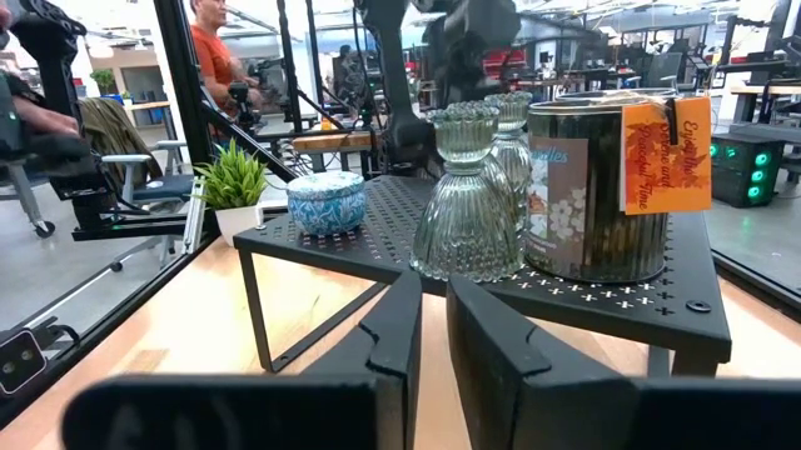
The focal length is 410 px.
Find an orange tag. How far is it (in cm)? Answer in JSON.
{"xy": [658, 158], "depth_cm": 18.1}
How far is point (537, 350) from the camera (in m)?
0.065
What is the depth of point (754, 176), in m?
3.207
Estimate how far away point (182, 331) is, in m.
0.448
